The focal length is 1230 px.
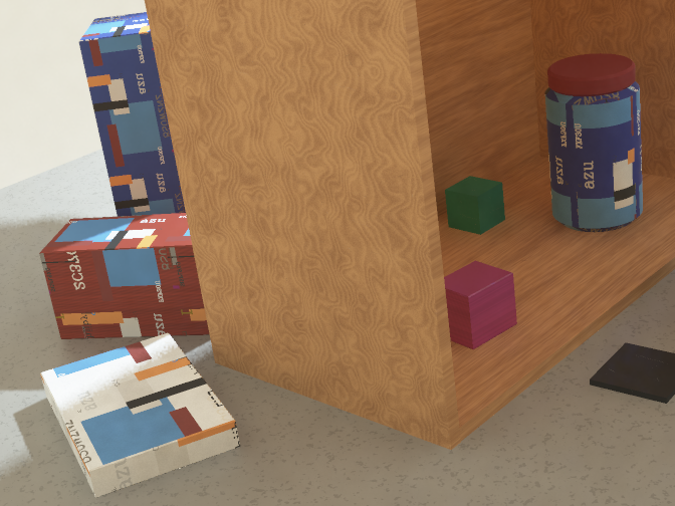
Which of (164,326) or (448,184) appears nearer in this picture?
(164,326)

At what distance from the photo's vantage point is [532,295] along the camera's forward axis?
2.933 ft

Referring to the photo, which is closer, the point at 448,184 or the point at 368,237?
the point at 368,237

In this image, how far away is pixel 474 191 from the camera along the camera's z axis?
1001 millimetres

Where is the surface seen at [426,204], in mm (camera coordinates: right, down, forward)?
(49, -27, 680)

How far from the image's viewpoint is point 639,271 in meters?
0.907

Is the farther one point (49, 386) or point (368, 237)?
point (49, 386)

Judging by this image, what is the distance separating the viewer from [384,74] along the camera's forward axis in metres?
0.661

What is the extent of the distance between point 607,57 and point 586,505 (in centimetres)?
41.8

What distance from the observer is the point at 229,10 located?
726mm

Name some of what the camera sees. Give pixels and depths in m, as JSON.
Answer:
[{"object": "jar", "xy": [595, 142], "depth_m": 0.941}, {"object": "block", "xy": [479, 303], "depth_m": 0.825}, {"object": "box", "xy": [138, 414], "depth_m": 0.793}, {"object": "tile", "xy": [645, 372], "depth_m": 0.788}]

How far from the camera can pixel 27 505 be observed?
751 mm

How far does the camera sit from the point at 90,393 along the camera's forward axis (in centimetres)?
82.6

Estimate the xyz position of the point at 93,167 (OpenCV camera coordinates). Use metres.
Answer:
(-0.260, -0.092, 1.316)

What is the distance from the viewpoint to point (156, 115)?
94.9 centimetres

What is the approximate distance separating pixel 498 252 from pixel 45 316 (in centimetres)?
36.7

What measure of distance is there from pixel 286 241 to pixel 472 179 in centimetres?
29.5

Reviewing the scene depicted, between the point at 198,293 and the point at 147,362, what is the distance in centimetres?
7.8
